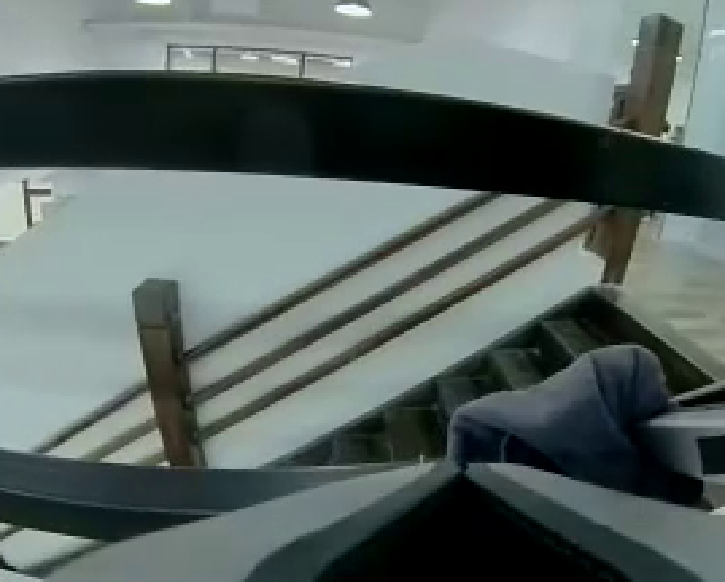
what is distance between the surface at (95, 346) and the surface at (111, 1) 21 feet
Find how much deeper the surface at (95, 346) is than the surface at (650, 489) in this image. 5 feet
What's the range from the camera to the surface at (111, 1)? 17 feet
